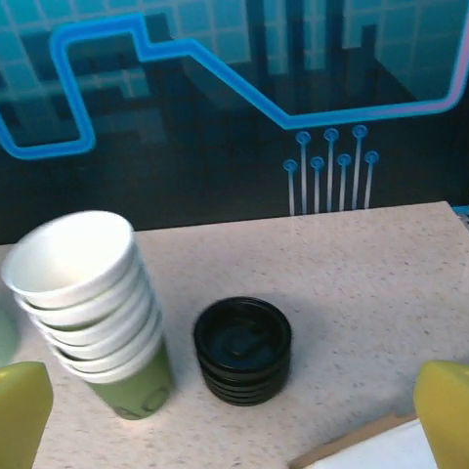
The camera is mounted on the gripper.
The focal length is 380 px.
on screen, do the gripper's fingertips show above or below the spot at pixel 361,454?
above

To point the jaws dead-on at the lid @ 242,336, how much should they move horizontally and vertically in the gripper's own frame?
right: 0.5 in / down: 6.8 in

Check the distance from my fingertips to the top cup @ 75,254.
9.6 in

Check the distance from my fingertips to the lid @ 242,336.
11.0 in

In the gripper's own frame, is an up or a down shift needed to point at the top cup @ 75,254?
down

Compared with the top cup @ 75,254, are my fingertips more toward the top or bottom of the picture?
bottom

